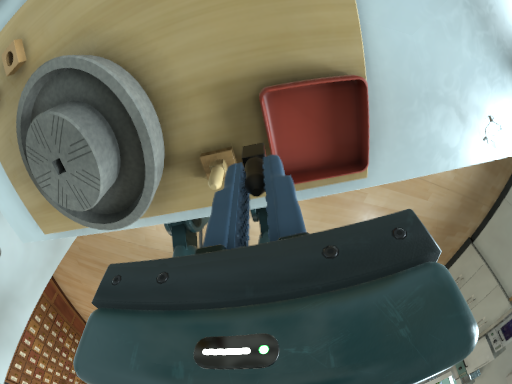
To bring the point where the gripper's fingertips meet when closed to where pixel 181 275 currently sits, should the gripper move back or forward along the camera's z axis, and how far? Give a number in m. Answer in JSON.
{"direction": "back", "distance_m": 0.088}

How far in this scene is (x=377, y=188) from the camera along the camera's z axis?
121.0 centimetres

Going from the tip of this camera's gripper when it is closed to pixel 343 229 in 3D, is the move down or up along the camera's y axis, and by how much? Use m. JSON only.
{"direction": "down", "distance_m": 0.024}

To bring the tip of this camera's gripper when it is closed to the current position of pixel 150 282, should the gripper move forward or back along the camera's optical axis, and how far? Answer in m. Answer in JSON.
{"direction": "back", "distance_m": 0.088}

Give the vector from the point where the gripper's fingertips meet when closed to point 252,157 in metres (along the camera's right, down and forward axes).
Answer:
(-0.002, -0.010, 0.001)

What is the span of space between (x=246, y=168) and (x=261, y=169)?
0.039ft

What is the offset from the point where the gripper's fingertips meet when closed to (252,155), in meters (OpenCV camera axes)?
(-0.002, -0.011, 0.001)

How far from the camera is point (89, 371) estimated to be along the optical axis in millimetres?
38

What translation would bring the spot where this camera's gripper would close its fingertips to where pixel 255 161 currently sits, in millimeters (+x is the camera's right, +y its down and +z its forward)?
(0, -7, -3)

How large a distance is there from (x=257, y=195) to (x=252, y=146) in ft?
0.159

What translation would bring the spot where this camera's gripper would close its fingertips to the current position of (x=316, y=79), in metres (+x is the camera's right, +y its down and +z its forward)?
(0.059, -0.097, 0.050)

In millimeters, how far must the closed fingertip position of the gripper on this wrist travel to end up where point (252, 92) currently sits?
113

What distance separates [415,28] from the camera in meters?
0.177

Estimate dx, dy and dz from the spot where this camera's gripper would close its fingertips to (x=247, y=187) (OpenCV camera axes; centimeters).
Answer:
(-0.5, 1.0, -1.8)

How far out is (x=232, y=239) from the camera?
0.091m

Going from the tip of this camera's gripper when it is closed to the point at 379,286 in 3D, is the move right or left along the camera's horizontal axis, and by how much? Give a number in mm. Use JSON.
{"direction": "right", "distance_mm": 28}

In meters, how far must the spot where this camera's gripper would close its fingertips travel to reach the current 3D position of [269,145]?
0.089

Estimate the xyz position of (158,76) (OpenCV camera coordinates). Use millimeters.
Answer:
(-102, -121, 208)

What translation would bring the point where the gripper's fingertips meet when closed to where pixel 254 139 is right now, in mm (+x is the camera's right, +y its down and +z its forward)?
(-2, -45, 99)
